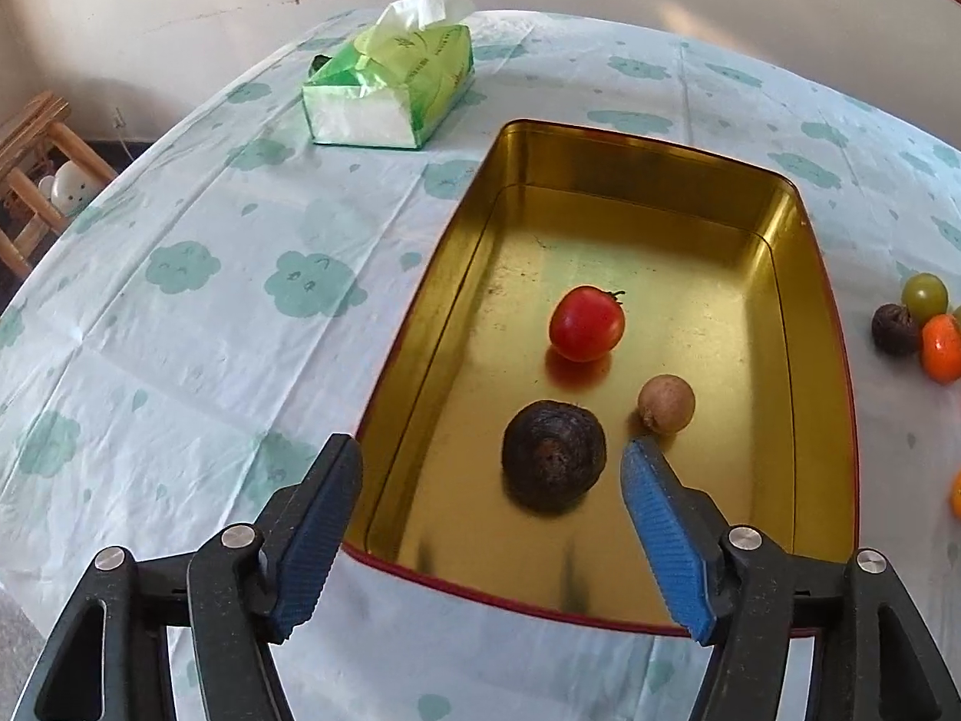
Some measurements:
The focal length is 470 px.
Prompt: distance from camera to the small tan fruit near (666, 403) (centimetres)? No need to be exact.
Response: 18 cm.

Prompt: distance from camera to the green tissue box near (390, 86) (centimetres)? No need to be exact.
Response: 29 cm.

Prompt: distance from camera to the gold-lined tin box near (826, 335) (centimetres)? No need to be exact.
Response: 17 cm.

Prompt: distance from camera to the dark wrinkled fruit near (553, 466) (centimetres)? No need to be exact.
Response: 16 cm.

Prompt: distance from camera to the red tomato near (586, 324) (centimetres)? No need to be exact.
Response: 20 cm.

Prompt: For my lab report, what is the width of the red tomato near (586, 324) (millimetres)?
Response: 33 mm.

